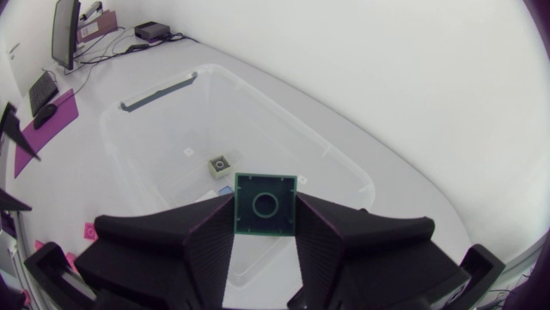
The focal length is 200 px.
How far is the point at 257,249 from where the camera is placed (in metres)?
0.28

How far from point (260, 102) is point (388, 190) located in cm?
37.4

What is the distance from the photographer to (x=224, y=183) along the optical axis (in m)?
0.34

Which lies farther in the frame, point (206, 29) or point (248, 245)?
point (206, 29)

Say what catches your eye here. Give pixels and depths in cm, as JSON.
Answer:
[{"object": "square green brick", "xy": [265, 204], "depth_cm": 9.6}]

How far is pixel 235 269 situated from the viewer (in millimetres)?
249

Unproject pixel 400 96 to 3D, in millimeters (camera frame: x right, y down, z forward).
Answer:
(339, -123, 405)

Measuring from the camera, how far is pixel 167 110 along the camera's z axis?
0.857 feet

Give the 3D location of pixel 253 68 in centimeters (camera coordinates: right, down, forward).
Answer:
(-4.6, -26.2, 63.4)

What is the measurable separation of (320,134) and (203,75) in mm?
316

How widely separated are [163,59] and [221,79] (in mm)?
521

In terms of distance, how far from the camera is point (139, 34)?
29.04 inches

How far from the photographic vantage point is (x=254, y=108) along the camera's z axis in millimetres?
245

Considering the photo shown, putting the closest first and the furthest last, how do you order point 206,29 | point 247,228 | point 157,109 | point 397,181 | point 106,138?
point 247,228 < point 106,138 < point 157,109 < point 397,181 < point 206,29

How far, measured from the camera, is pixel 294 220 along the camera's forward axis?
0.09m

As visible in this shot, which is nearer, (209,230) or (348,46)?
(209,230)

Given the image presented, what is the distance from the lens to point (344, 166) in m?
0.19

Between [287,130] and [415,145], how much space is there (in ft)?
1.48
